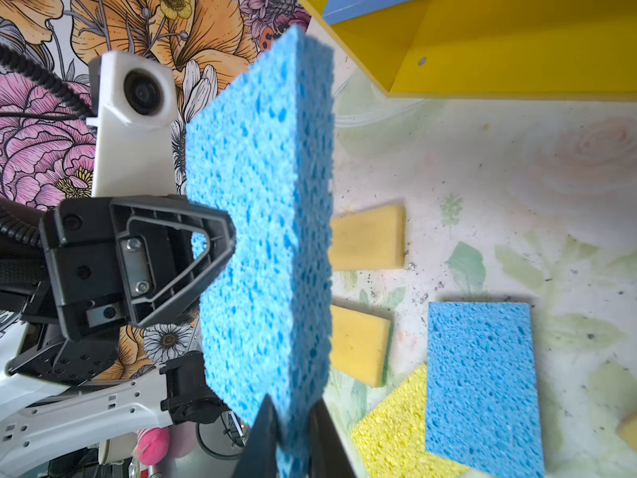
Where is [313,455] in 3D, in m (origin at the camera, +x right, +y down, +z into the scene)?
(-0.001, 0.049, 0.063)

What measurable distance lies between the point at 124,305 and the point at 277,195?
114 millimetres

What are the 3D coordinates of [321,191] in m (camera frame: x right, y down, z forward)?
(0.000, -0.013, 0.084)

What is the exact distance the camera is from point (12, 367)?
18.8 cm

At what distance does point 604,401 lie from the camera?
196 mm

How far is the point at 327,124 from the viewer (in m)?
0.08

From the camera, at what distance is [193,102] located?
0.55m

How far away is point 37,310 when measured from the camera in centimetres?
17.0

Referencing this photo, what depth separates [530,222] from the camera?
0.819 ft

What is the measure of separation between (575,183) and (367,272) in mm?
198

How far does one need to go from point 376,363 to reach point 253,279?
0.24 m

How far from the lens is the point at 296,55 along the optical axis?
0.243 ft

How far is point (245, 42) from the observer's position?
0.58 m

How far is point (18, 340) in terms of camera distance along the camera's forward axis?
0.676 ft

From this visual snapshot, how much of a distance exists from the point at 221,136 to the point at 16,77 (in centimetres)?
55.5

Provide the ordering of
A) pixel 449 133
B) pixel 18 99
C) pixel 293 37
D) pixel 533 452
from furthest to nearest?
pixel 18 99 → pixel 449 133 → pixel 533 452 → pixel 293 37

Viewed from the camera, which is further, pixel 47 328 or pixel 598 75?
pixel 598 75

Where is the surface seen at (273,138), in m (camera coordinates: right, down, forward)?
(-0.014, -0.028, 0.082)

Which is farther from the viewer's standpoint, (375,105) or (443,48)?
(375,105)

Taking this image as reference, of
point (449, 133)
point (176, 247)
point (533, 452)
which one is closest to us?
point (176, 247)

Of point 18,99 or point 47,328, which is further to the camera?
point 18,99

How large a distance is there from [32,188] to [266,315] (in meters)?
0.60

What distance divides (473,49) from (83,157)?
0.62m
